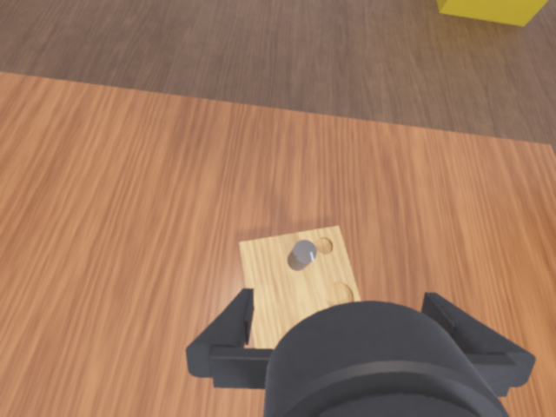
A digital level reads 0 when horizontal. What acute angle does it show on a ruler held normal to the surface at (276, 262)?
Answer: approximately 90°
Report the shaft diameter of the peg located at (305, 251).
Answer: approximately 0.021 m
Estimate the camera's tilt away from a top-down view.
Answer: approximately 23°
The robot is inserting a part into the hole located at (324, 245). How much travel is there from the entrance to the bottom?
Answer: approximately 0.007 m
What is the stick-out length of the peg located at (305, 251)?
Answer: approximately 0.042 m
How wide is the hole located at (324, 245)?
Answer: approximately 0.019 m
